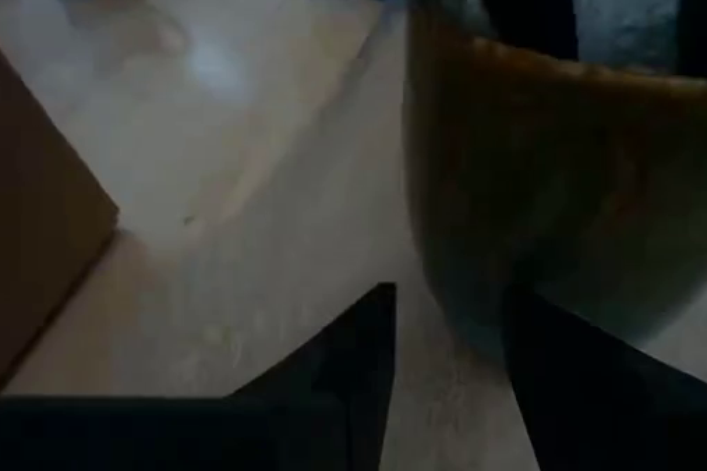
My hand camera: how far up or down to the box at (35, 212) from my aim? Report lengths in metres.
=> up 0.002 m
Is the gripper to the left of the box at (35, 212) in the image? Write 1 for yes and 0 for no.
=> 0
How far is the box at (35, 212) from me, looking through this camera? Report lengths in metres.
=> approximately 0.169 m
